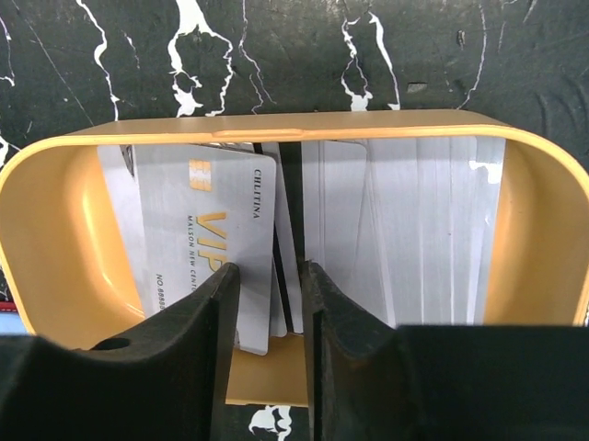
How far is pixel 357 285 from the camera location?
15.3cm

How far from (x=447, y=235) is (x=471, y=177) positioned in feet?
0.072

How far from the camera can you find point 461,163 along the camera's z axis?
0.131 metres

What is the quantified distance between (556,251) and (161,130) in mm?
126

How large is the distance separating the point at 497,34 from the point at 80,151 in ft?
0.503

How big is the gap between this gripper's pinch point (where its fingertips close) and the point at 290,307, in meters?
0.022

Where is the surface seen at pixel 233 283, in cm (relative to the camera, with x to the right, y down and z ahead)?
(-2.0, 2.1, 13.1)

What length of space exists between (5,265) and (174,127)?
7.8cm

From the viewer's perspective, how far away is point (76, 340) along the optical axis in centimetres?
15.7

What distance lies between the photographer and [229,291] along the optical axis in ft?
0.398

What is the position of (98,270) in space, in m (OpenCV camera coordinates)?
(-0.087, 0.022, 0.175)

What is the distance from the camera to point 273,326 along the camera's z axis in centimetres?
16.4

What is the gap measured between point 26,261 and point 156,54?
0.292 ft

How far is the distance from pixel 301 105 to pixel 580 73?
0.307 ft

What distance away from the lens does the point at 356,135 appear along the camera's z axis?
0.105 metres

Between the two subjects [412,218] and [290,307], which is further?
[290,307]

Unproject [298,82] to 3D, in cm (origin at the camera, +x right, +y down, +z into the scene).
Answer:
(0.1, -5.0, 14.3)

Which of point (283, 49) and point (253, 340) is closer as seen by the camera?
point (283, 49)

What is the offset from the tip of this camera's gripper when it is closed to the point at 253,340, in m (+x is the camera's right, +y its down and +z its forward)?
(-0.007, 0.030, 0.013)

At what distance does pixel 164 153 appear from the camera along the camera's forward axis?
0.449 ft

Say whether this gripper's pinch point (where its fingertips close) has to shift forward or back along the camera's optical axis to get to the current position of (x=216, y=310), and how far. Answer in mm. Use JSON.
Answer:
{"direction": "back", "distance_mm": 49}

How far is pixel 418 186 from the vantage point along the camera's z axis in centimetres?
13.5

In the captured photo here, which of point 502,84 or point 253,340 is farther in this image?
point 253,340

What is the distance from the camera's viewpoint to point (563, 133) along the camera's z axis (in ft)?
0.459

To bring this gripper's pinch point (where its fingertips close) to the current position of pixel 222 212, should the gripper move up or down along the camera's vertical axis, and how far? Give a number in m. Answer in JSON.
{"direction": "up", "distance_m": 0.022}
